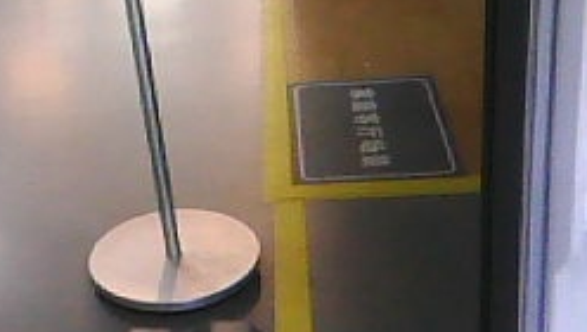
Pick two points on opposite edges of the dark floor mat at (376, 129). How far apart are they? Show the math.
Actual size ≈ 29.4 cm
Edges: (292, 134), (445, 126)
Size in the image = √((445 − 292)² + (134 − 126)²) = 153 px
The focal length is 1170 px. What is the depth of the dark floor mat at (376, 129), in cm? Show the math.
Depth = focal length × actual size / size in the image = 1170 × 29.4 / 153 = 224.8 cm
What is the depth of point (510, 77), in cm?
104.4
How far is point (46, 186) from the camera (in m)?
2.12
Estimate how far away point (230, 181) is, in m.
2.10
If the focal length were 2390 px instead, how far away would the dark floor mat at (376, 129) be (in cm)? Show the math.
Depth = focal length × actual size / size in the image = 2390 × 29.4 / 153 = 459.3 cm
